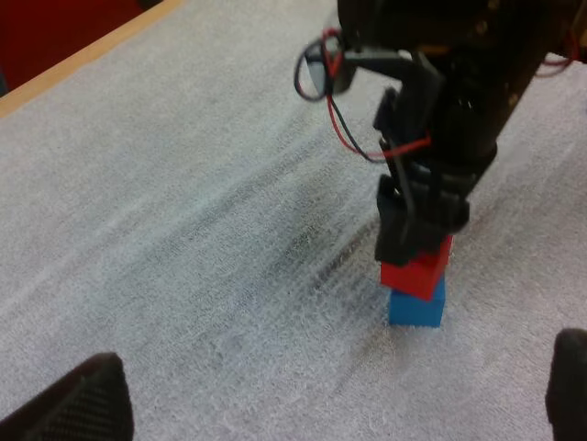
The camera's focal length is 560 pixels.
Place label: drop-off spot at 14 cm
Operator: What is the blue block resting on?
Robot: a light grey surface
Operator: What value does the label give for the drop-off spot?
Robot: 14 cm
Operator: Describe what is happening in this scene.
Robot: A black robotic gripper with exposed red and black wires is reaching down to a red block and a blue block. The blocks are on a light grey, carpet-like surface. Dark rounded shapes show at the lower left and right edges of the photo.
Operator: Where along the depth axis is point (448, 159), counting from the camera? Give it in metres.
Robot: 0.312 metres
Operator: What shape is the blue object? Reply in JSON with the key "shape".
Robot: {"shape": "cube"}
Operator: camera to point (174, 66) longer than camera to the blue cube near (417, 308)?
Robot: yes
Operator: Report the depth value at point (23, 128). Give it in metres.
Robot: 0.633 metres
